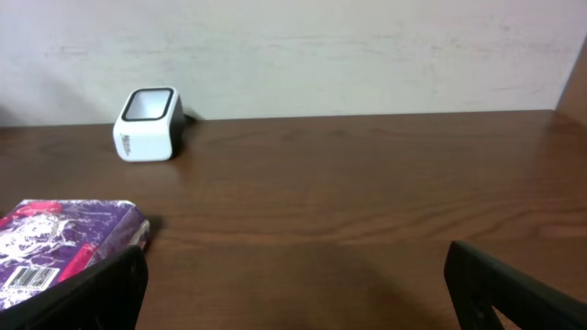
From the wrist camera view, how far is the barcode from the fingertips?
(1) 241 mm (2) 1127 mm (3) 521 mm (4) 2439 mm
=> (1) 241 mm
